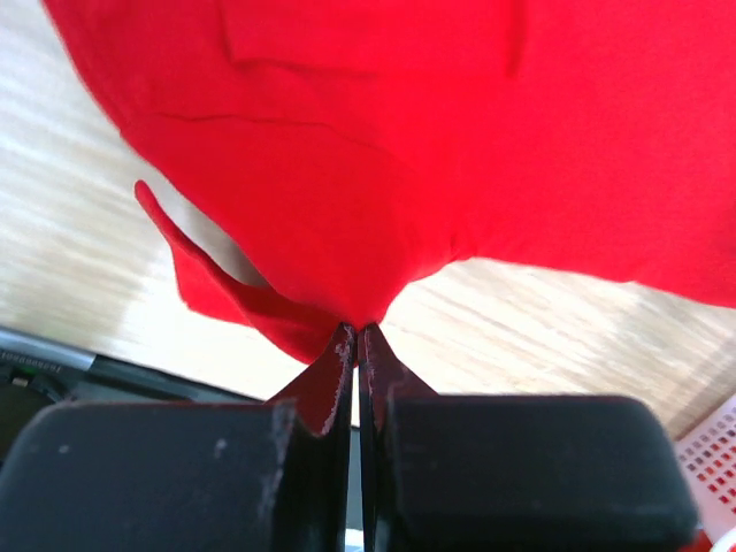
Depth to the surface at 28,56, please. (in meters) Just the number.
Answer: 0.199
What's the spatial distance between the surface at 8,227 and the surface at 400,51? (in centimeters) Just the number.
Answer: 22.0
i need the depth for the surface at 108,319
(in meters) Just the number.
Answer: 0.262
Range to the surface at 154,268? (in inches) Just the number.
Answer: 10.1
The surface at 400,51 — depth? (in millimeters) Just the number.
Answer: 234
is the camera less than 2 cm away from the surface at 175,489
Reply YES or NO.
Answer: NO.
